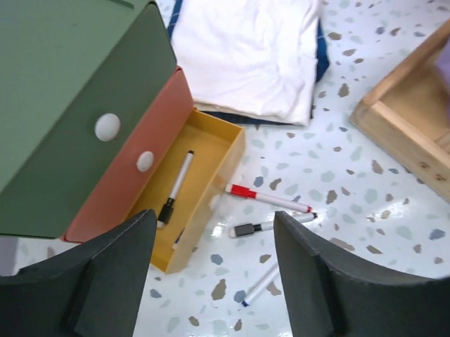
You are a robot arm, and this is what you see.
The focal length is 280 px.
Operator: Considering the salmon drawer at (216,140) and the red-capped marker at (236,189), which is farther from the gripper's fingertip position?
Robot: the salmon drawer
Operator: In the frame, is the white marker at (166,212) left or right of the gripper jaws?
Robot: left
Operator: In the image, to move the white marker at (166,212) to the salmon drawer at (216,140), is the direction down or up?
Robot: up
